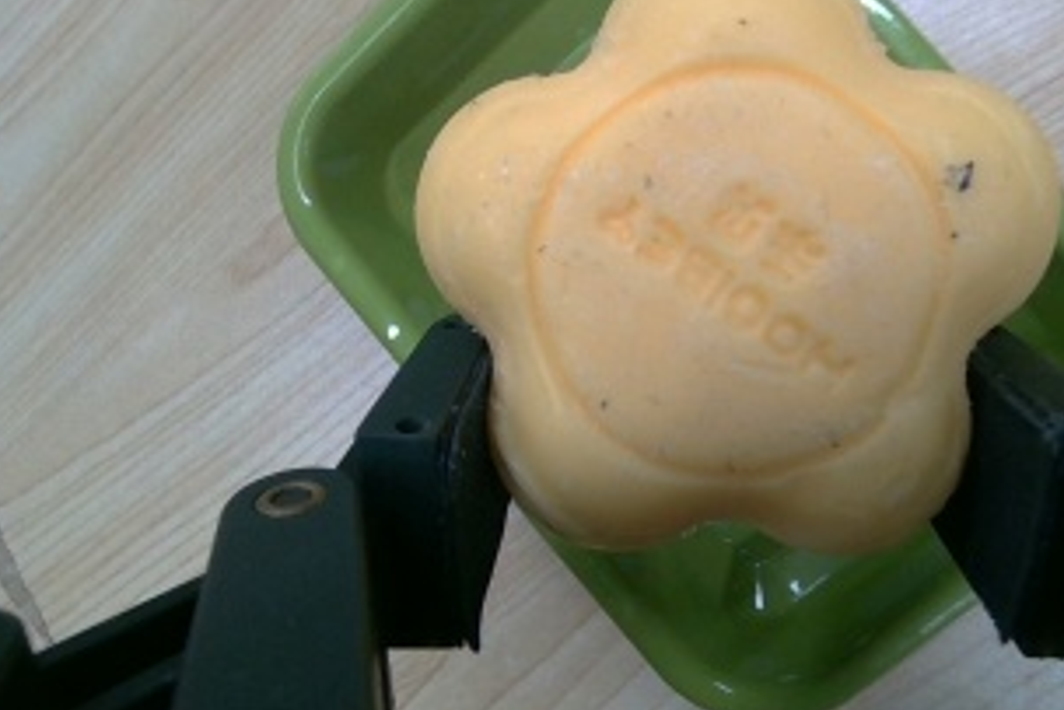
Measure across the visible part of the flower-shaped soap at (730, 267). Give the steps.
Real size ≈ 5.0 cm
Opposite edges: (540, 513), (887, 65)
Size in pixels = sqrt((887 - 540)^2 + (513 - 65)^2) = 567 px
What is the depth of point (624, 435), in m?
0.06
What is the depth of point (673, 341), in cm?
6.2
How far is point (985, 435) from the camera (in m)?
0.08
